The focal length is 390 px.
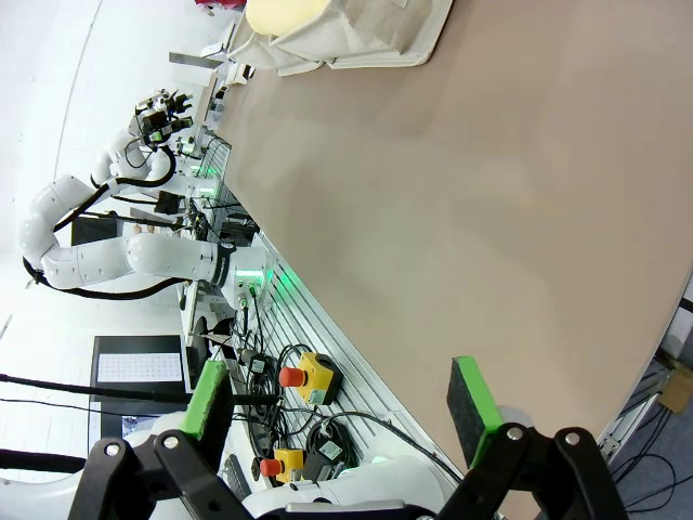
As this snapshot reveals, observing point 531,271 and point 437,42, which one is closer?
point 531,271

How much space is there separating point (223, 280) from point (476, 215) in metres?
0.899

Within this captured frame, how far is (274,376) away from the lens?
95.5 cm

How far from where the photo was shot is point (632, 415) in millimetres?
710

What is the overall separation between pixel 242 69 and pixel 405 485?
2.354 m

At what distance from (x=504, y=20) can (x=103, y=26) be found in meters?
5.440

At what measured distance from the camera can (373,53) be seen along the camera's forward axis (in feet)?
1.446

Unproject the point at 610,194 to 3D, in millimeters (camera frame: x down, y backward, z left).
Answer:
(-46, -206, -165)

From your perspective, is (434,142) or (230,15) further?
(230,15)

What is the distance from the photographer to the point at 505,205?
0.281 metres

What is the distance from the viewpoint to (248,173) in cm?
91.8

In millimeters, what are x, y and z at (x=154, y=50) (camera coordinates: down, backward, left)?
(-2785, -4061, 2474)

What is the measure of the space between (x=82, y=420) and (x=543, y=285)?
3.752 m

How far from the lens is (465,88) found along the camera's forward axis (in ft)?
1.078

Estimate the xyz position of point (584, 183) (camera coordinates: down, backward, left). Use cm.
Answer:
(-5.6, -22.3, -15.6)

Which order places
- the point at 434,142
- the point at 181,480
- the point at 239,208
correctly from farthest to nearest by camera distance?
the point at 239,208 → the point at 434,142 → the point at 181,480

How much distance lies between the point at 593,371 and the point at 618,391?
0.022m

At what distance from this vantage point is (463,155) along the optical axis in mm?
324

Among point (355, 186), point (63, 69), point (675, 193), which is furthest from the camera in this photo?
point (63, 69)

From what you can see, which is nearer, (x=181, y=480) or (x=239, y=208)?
(x=181, y=480)

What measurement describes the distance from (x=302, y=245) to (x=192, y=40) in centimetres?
503.9

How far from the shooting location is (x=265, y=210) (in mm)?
753

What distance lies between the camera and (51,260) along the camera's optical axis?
78.1cm
